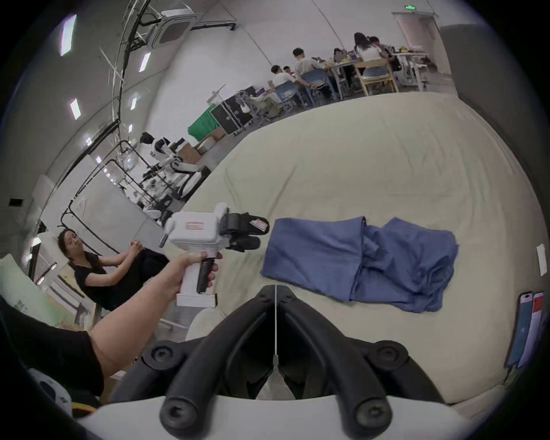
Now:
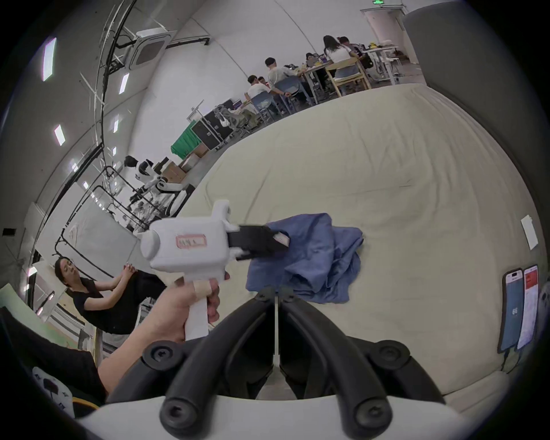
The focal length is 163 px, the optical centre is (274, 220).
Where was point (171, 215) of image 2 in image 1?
[184, 195]
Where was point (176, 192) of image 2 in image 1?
[191, 173]
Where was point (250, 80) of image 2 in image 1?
[274, 69]
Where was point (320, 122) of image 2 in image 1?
[354, 117]
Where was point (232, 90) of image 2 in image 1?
[254, 78]
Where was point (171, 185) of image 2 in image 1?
[186, 165]
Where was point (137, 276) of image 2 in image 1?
[144, 254]
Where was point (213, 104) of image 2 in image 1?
[234, 89]
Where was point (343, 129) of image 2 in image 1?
[378, 128]
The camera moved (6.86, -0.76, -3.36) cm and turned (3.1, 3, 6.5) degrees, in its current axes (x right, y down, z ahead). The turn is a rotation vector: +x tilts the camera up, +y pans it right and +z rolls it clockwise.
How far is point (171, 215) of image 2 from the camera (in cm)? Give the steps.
Match in image 1: (184, 195)
Lens distortion: too large to triangulate
Depth by eye ≈ 242.2 cm
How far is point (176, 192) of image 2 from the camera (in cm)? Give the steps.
Match in image 1: (191, 173)
Lens distortion: too large to triangulate
Depth by eye ≈ 260.2 cm
